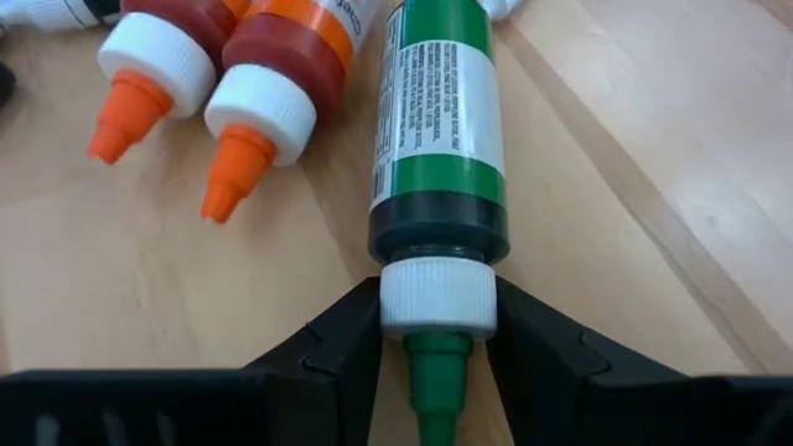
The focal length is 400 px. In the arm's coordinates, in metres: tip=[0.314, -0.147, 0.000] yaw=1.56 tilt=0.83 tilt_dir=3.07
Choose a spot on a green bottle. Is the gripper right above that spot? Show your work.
Green bottle: at (436, 136)
Spot straight below the gripper: (436, 297)
Error right in the image ≈ -0.003 m
Error up in the image ≈ 0.030 m
Image right, in the arm's axes = (cos(yaw), sin(yaw)) = (cos(1.56), sin(1.56)) = (0.011, 1.000)
Image up, in the arm's axes = (-sin(yaw), cos(yaw)) = (-1.000, 0.011)
Move = error right × image right + error up × image up = -0.003 × (0.011, 1.000) + 0.030 × (-1.000, 0.011) = (-0.030, -0.003) m
Goal = tip + move = (0.314, -0.147) + (-0.030, -0.003) = (0.284, -0.150) m
Distance to move = √((-0.030)² + (-0.003)²) = 0.030 m
Lined up (within 0.02 m)? 0.030 ≥ 0.02, so no
